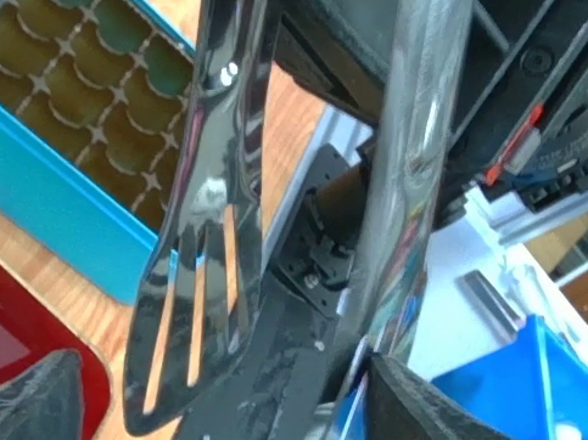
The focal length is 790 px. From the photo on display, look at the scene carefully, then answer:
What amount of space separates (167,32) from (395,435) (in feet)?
1.576

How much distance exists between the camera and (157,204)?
0.479 meters

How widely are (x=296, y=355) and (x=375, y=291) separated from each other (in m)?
0.455

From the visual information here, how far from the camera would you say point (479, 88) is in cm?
16.6

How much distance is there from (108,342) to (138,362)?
313 millimetres

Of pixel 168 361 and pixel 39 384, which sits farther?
pixel 168 361

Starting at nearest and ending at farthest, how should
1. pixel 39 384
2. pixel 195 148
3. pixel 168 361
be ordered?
pixel 39 384
pixel 195 148
pixel 168 361

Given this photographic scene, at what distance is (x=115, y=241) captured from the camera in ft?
1.447

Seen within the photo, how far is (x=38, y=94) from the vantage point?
1.442 ft

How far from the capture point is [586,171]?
0.302m

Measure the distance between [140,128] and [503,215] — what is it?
603mm

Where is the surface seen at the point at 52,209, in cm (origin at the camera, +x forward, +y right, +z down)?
(43.2, -13.5, -0.6)

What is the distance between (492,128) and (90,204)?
29.8 cm

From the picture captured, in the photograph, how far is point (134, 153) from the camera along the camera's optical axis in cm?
49.2

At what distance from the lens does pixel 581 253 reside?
3.168 metres

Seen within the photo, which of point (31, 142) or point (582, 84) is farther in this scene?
point (31, 142)

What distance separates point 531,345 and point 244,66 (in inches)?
21.72

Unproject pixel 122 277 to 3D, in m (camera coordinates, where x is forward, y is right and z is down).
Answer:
(0.460, -0.102, 0.034)

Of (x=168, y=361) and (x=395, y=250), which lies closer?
(x=395, y=250)

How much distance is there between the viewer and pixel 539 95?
0.560ft

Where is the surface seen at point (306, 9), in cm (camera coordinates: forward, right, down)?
(12.5, 0.1, -3.2)

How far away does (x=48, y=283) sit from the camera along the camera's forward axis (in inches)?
17.40

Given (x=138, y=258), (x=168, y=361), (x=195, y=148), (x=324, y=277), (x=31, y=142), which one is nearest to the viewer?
(x=195, y=148)
